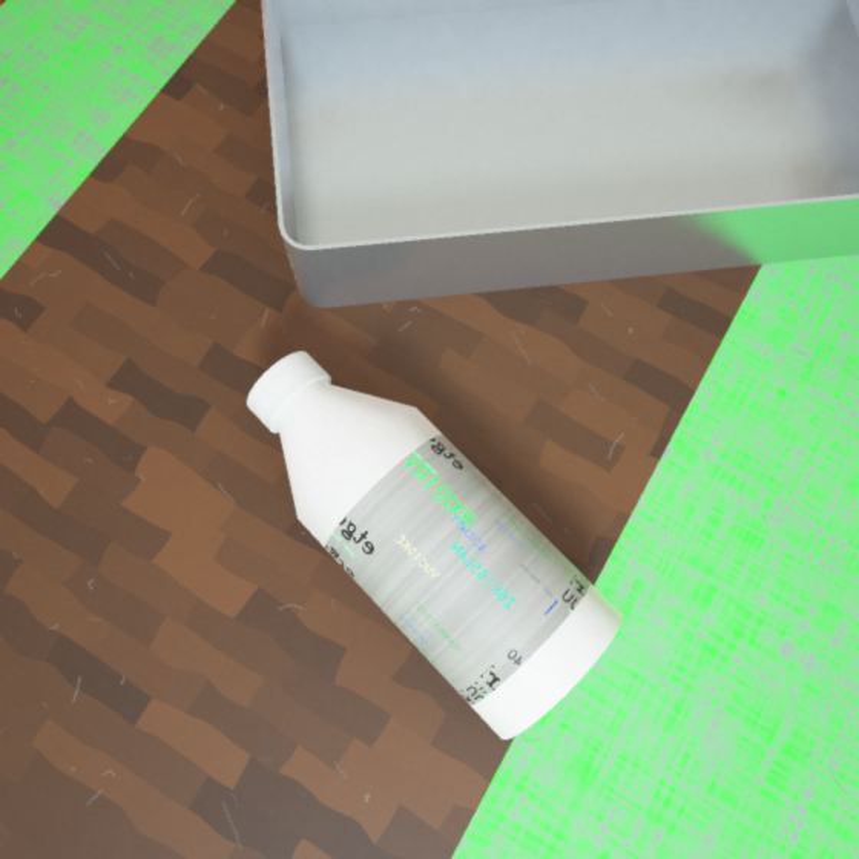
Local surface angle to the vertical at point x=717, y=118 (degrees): 90
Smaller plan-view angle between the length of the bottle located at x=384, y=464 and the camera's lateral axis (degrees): 46
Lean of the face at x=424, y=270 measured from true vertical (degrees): 0
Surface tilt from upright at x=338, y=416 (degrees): 59
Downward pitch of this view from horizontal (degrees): 74
